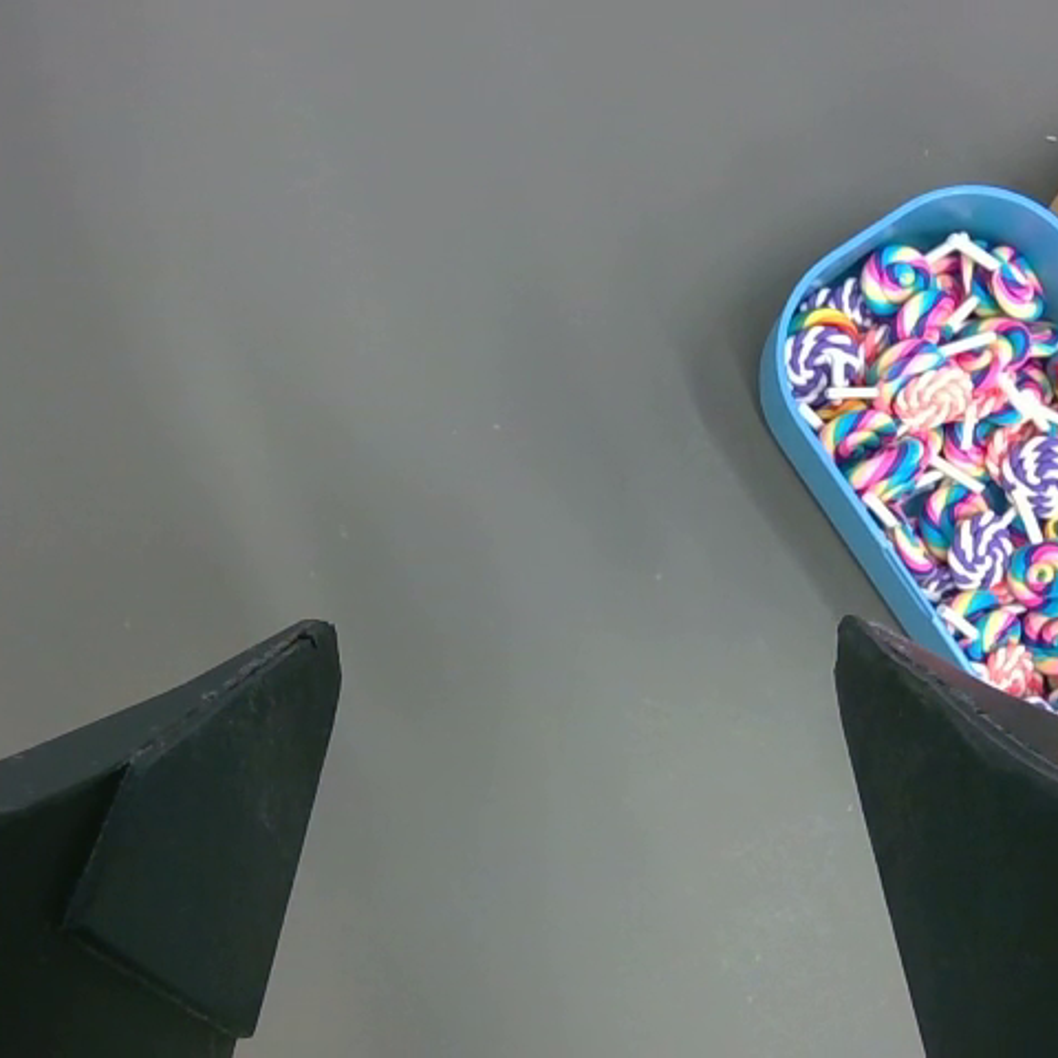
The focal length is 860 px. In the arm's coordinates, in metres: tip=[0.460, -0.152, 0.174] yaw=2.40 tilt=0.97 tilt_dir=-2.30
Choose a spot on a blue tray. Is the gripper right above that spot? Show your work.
Blue tray: at (783, 400)
Going straight down, the gripper lands at: (598, 629)
Error right in the picture ≈ 0.055 m
Error up in the picture ≈ 0.068 m
Picture right, in the arm's axes = (cos(yaw), sin(yaw)) = (cos(2.40), sin(2.40)) = (-0.737, 0.675)
Picture up, in the arm's axes = (-sin(yaw), cos(yaw)) = (-0.675, -0.737)
Move = error right × picture right + error up × picture up = 0.055 × (-0.737, 0.675) + 0.068 × (-0.675, -0.737) = (-0.086, -0.013) m
Goal = tip + move = (0.460, -0.152) + (-0.086, -0.013) = (0.374, -0.165) m
Length of the move = √((-0.086)² + (-0.013)²) = 0.087 m
Lined up (within 0.02 m)? 0.087 ≥ 0.02, so no
